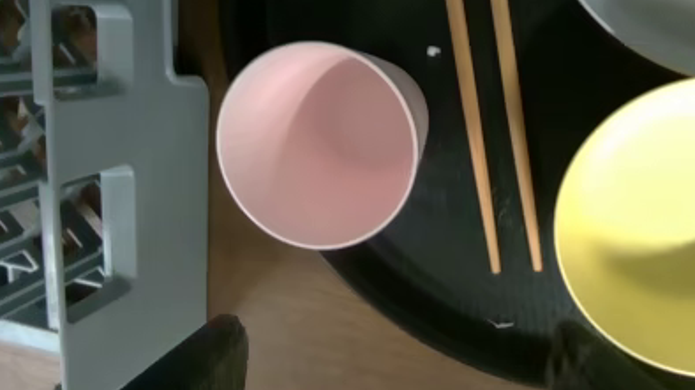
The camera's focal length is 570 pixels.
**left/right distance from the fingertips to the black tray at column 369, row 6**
1.3 centimetres to the left

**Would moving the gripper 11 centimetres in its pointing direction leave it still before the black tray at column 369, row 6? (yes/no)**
yes

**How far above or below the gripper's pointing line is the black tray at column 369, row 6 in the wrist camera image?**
1.3 centimetres up

